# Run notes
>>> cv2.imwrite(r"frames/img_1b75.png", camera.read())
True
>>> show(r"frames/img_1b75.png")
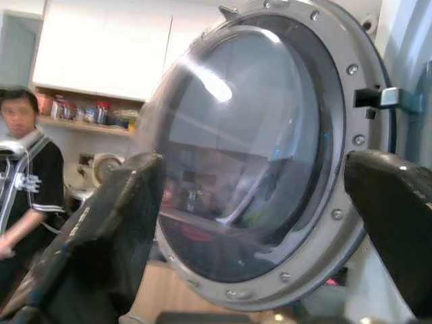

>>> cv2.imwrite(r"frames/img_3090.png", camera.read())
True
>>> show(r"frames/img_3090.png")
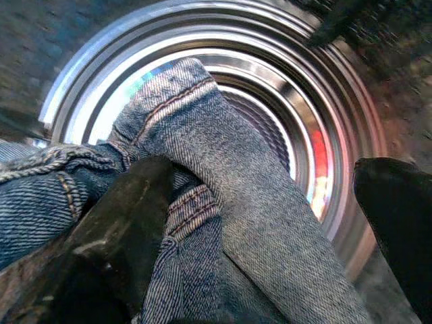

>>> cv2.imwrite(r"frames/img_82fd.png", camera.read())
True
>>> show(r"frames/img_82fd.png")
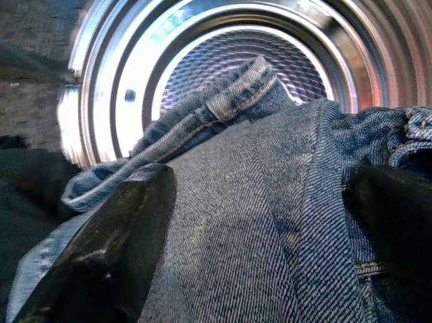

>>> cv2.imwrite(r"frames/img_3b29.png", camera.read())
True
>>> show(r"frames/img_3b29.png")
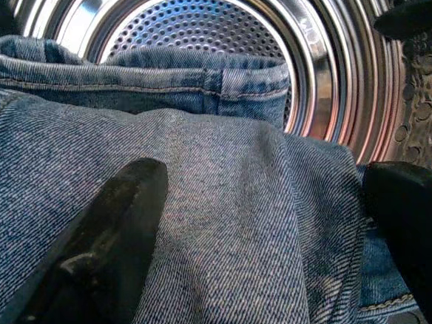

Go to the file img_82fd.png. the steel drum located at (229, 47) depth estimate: 19.5 in
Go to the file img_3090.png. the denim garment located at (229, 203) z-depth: 4.0 in
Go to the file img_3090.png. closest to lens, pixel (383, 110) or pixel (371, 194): pixel (371, 194)
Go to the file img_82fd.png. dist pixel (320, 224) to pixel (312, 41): 18.7 in
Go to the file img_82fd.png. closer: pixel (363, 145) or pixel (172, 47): pixel (363, 145)
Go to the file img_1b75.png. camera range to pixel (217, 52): 17.5 in
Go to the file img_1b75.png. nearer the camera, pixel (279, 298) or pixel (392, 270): pixel (392, 270)
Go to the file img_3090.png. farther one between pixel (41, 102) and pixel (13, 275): pixel (41, 102)
